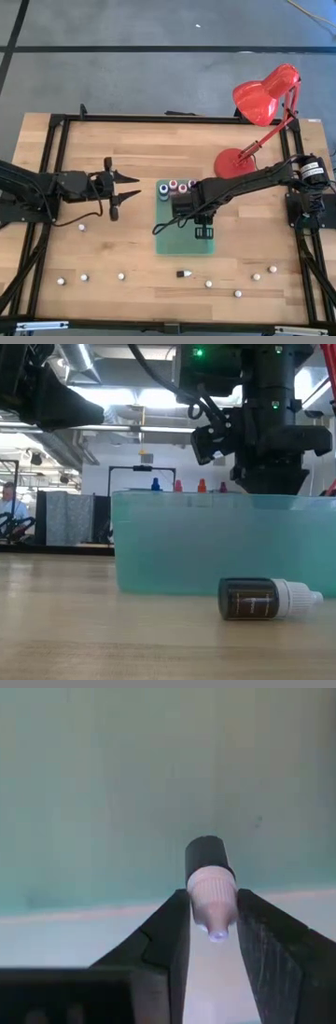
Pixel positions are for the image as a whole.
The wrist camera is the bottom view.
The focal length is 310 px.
Moving forward 6 centimetres along where it's aimed, does the hand stay short of the green bin at pixel (68, 799)? Nope
left shift needed to align gripper with the green bin at pixel (68, 799)? Yep
Estimate how far the small dark bottle at pixel (207, 878) sits to the left or right of the gripper tips. Left: 0.1 centimetres
